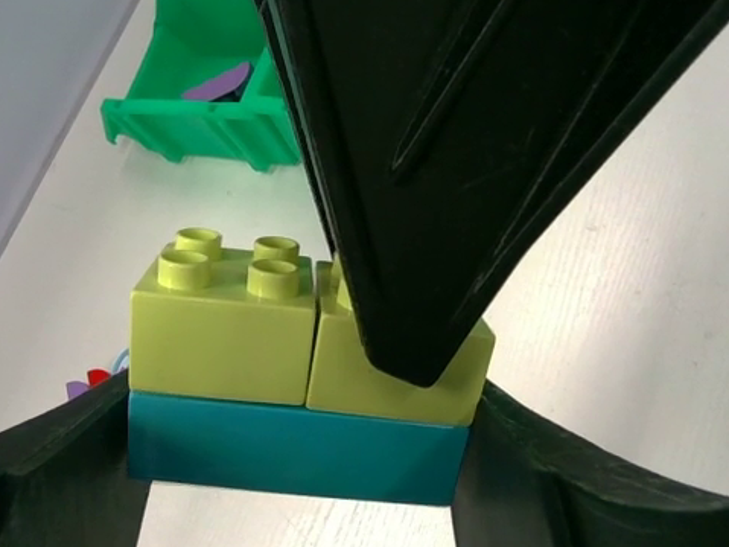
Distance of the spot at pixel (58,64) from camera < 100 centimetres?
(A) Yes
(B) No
A
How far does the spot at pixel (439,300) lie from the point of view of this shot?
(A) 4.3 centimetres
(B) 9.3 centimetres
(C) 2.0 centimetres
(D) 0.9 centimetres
B
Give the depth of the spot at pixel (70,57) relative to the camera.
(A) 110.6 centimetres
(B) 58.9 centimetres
B
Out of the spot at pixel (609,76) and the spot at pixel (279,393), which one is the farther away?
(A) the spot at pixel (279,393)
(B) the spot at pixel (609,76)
A
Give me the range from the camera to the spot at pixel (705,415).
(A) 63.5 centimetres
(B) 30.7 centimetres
B
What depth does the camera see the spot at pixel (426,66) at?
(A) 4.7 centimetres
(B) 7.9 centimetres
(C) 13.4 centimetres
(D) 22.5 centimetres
B
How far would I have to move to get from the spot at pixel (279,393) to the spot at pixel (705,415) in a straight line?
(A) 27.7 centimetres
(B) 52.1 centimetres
A
